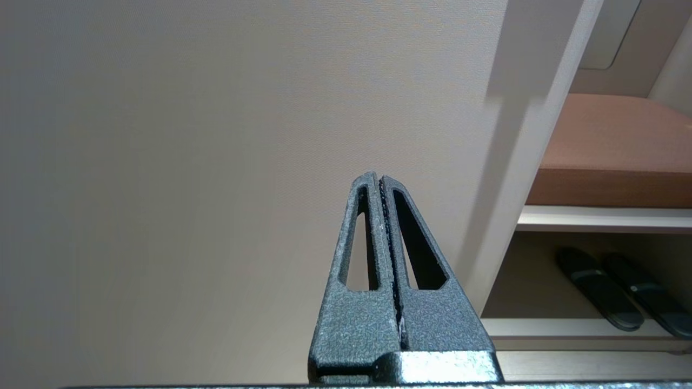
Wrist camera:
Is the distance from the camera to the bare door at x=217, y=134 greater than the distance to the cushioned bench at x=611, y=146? No.
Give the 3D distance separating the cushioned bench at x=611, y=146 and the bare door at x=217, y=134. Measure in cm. About 73 centimetres.
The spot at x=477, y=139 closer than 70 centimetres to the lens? Yes.
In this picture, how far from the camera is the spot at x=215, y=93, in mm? The camera is 393 millimetres from the spot at x=215, y=93.
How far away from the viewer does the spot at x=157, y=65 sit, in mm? Maybe 373 millimetres.
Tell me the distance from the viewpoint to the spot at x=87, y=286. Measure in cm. 55 centimetres, roughly.
